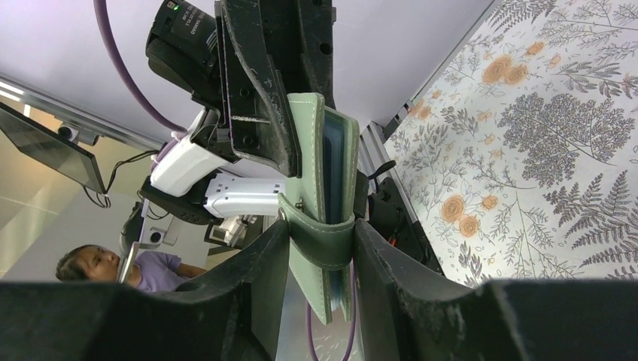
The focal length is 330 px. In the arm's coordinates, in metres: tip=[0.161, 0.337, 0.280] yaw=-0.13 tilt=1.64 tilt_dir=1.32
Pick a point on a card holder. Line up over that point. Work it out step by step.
Card holder: pixel (310, 150)
Where the gripper would land: (320, 224)
Offset right in the picture ~ 0.025 m, ignoring height (the point only appears left of the landing spot because of the viewpoint)
Offset up in the picture ~ 0.012 m
Picture right, in the arm's axes = (cos(yaw), sin(yaw)) = (cos(-0.13), sin(-0.13)) = (0.992, -0.130)
Picture up, in the arm's axes = (-sin(yaw), cos(yaw)) = (0.130, 0.992)
Move = offset right * picture right + offset up * picture up = 0.025 * (0.992, -0.130) + 0.012 * (0.130, 0.992) = (0.026, 0.009) m
Goal = tip + move = (0.161, 0.337) + (0.026, 0.009) = (0.187, 0.346) m
Length of the move = sqrt(0.026**2 + 0.009**2) = 0.028 m
Lined up already (within 0.02 m)? 0.028 >= 0.02, so no
